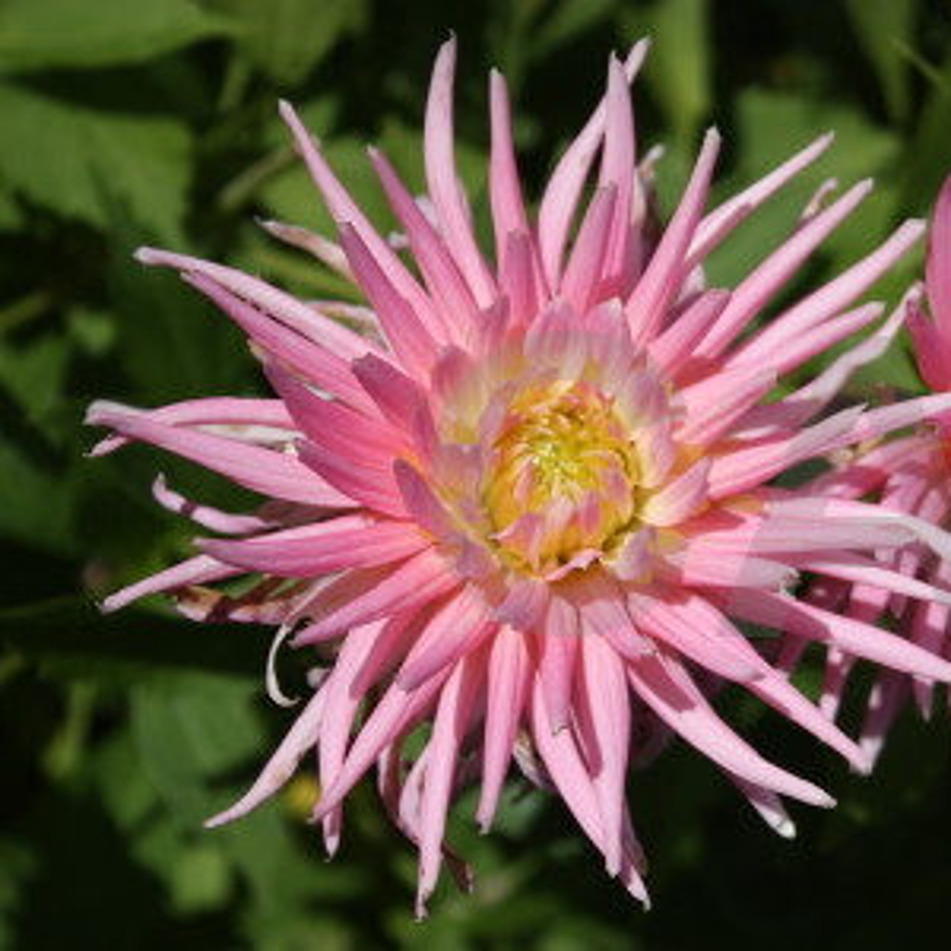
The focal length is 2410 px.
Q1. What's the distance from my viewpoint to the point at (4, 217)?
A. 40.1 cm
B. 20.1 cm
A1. A

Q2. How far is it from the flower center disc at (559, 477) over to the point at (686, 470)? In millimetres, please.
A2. 18 mm

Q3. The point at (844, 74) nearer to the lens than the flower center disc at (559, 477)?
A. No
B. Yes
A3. A

